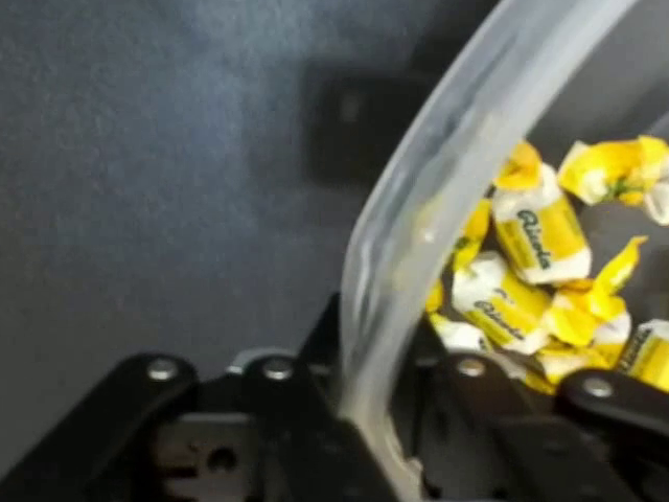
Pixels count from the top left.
Input: Of pixel <232, 363> and pixel <533, 128>, which sits deeper in the scene? Answer in JSON.
Output: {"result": "pixel <232, 363>"}
Input: How long would a straight line from pixel <291, 161> to pixel <232, 363> be, in centimetres? Answer in JSON.
Output: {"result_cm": 7.1}
Input: Quick sanity check: pixel <291, 161> more than 50 centimetres out from the camera? Answer in JSON.
Output: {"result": false}
